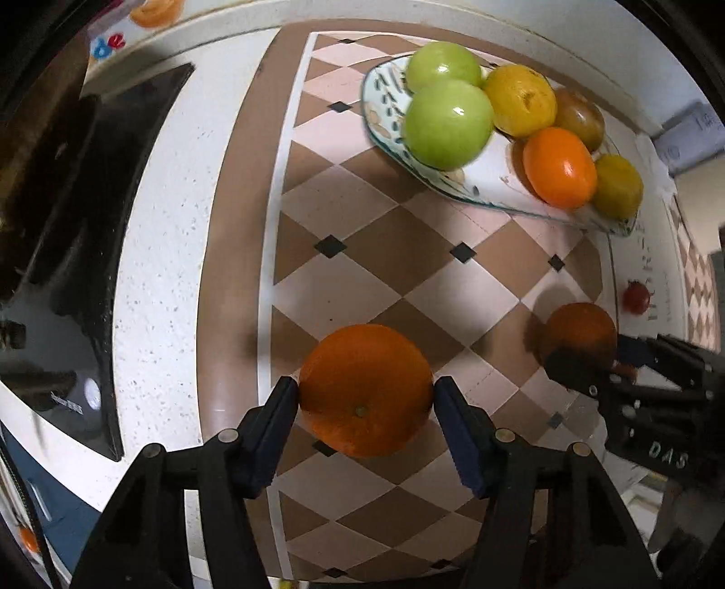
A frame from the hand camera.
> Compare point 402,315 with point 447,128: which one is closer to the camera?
point 447,128
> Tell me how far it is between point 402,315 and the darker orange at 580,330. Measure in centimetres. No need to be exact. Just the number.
10
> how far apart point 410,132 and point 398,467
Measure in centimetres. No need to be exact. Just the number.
20
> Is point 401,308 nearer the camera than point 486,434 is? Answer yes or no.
No
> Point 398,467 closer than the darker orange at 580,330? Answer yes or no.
No
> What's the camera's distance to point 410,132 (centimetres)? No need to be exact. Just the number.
13
